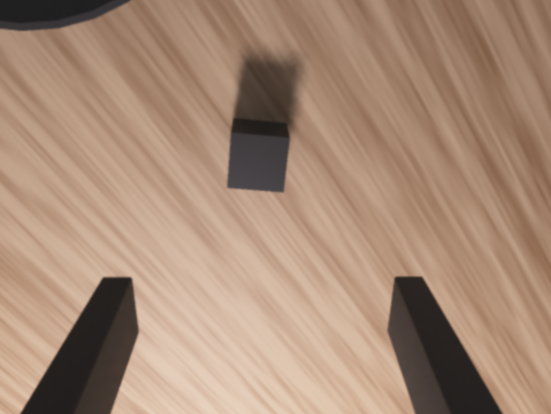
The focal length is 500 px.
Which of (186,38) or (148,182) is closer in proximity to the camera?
(186,38)

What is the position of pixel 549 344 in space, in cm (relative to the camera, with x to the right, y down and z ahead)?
(17.1, 8.6, 31.1)

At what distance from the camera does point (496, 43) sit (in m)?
0.235

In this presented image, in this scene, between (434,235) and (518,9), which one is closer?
(518,9)

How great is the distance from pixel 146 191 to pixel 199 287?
0.063 metres

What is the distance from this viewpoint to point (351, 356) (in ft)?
1.010

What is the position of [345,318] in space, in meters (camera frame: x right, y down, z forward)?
(0.041, 0.066, 0.296)

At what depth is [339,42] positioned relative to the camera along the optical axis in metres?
0.232

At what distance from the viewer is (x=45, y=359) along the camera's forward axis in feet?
0.981

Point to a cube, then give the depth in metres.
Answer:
(258, 155), 0.225 metres

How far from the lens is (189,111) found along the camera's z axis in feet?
0.797

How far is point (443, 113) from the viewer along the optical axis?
0.248m

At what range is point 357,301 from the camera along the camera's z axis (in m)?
0.291

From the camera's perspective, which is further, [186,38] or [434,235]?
[434,235]

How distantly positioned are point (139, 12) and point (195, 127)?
0.057 meters

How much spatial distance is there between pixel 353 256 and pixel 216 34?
0.451 ft

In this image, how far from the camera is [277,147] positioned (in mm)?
224
